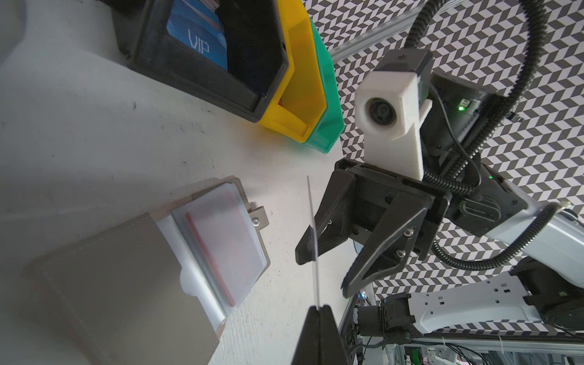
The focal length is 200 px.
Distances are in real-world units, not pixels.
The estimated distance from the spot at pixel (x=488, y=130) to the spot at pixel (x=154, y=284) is 286 millimetres.
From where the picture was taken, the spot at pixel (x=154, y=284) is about 132 millimetres away.
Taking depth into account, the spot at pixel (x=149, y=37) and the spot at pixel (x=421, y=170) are 200 millimetres apart.
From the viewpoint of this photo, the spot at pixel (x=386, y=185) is 160 millimetres away.
